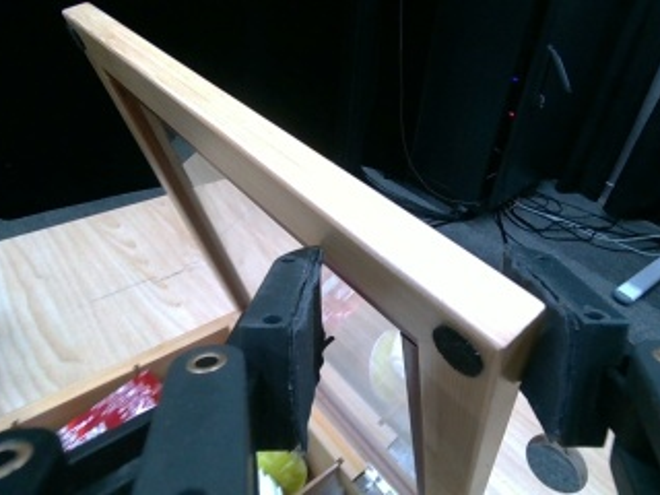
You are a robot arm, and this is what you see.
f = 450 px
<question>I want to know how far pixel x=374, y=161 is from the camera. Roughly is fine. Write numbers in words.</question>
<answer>One hundred seventy-seven centimetres.</answer>
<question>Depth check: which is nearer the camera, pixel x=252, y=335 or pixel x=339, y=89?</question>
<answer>Pixel x=252, y=335.</answer>
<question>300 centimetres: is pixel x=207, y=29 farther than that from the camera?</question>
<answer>No.</answer>
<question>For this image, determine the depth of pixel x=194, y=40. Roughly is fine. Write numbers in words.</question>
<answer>One hundred twenty-five centimetres.</answer>
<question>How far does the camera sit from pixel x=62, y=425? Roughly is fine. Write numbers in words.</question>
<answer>Thirty centimetres.</answer>
